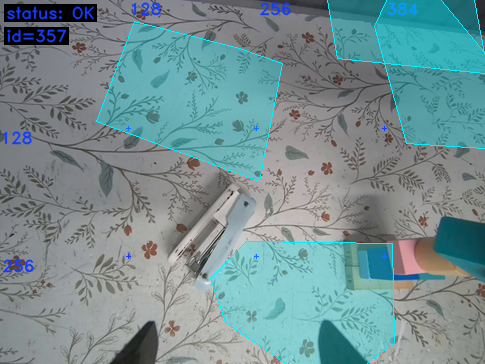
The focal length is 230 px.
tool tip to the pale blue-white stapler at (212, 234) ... 6 inches
